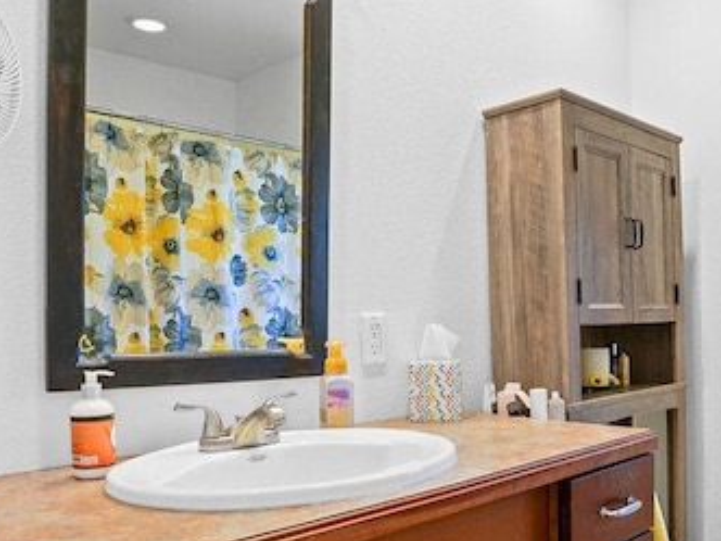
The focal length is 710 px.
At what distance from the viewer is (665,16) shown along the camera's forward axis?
8.09 feet

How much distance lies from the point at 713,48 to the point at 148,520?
7.47ft

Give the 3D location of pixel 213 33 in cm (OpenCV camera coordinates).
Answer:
(-29, -48, 152)

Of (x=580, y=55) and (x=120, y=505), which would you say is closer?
(x=120, y=505)

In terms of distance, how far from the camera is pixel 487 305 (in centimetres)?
199

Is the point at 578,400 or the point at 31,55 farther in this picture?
the point at 578,400

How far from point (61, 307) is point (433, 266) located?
2.95 feet

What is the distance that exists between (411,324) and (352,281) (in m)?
0.21

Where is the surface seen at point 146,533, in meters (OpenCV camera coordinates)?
(-0.24, 0.31, 0.86)

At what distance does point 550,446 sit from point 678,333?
3.85 feet

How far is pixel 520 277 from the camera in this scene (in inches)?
75.1

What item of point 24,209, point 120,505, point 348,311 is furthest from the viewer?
point 348,311

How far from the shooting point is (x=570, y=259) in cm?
180

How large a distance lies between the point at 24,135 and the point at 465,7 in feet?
4.02

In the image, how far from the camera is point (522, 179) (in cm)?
191

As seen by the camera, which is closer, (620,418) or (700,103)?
(620,418)

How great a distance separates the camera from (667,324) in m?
2.26

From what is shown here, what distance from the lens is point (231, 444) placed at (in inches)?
51.2

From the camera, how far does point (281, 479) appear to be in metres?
1.31

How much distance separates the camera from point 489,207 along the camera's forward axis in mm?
1999

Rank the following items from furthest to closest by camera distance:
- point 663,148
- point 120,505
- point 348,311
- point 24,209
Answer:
point 663,148 > point 348,311 > point 24,209 > point 120,505

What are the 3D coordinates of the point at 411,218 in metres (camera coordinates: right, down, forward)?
(0.14, -0.13, 1.83)

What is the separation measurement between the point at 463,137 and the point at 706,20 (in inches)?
42.7
